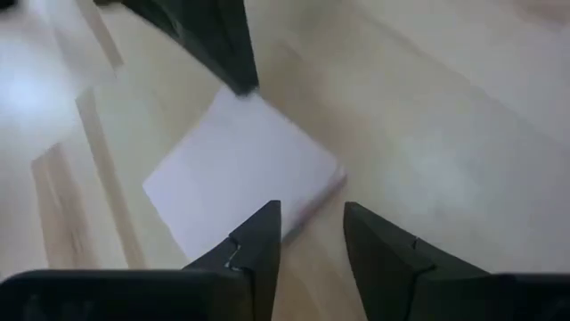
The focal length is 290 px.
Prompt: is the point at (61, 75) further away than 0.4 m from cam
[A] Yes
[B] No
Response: B

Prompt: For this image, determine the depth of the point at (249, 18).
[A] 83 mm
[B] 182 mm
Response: B

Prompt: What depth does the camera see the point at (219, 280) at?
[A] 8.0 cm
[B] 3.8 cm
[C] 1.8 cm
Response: B

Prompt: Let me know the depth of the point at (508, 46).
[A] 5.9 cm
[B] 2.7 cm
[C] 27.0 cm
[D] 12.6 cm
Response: D

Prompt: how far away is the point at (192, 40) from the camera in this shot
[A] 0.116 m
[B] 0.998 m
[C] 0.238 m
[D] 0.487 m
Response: A

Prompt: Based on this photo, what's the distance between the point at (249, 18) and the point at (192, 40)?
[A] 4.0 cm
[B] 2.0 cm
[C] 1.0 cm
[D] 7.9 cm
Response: D

